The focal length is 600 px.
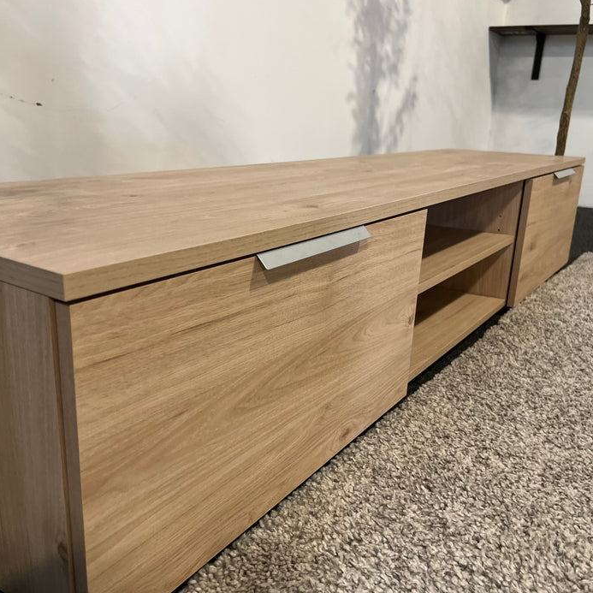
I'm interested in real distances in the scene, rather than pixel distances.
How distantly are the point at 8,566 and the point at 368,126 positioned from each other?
6.92 ft

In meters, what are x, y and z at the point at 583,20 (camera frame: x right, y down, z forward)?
(1.14, -1.09, 2.39)

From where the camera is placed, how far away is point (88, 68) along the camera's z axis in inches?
52.2

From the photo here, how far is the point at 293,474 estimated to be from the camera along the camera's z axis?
0.92m

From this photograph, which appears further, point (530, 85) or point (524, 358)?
point (530, 85)

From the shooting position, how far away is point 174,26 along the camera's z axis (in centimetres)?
152

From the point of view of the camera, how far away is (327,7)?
2085 millimetres

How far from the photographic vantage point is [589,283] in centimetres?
214

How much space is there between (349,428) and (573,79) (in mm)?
2025

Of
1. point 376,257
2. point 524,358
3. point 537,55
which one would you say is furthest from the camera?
point 537,55

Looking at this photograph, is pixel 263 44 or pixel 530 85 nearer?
pixel 263 44

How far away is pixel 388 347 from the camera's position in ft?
3.63

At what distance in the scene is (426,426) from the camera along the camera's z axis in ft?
3.84

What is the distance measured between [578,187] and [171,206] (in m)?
1.78

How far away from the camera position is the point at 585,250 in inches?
103

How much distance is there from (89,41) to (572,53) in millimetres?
3190

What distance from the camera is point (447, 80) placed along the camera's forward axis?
3.10 meters

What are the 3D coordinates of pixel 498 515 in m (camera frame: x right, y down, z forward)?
(0.31, 0.33, 0.92)

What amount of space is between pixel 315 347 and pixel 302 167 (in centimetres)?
75

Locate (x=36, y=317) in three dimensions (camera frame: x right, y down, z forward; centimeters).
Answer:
(-24, 2, 56)

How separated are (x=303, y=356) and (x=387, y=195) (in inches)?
14.2

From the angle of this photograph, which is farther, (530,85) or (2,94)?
(530,85)

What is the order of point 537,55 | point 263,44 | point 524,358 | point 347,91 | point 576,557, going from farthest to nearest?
point 537,55, point 347,91, point 263,44, point 524,358, point 576,557
